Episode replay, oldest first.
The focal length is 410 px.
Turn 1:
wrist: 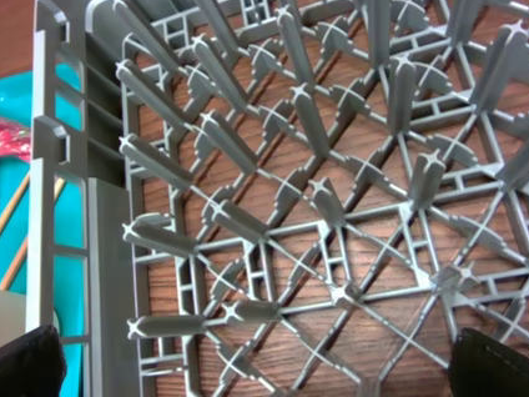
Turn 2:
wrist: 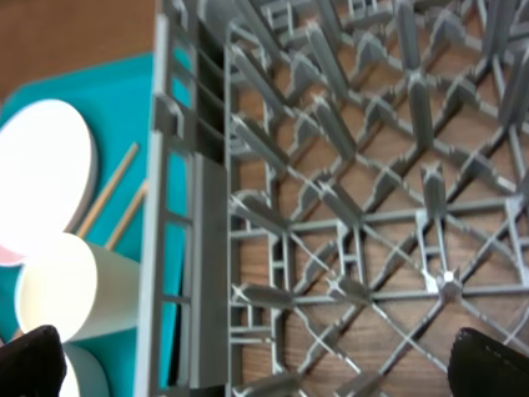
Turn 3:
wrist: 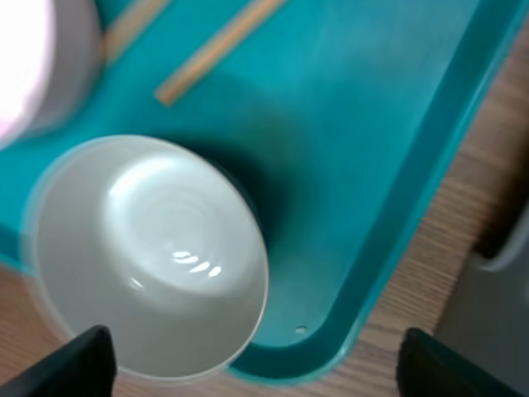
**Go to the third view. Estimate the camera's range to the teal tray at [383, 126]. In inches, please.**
7.5

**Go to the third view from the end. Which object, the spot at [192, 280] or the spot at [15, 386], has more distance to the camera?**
spot at [192, 280]

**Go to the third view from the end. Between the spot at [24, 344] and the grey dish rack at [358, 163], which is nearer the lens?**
spot at [24, 344]

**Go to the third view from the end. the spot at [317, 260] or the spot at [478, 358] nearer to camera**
spot at [478, 358]

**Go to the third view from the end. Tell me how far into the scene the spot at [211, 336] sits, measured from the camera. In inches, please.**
10.6

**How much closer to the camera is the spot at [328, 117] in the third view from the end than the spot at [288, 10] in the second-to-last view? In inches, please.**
2.4

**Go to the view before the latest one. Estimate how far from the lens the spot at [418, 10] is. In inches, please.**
12.5

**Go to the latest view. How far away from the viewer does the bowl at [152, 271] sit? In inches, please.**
8.7

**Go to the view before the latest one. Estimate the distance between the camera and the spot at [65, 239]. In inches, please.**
11.4

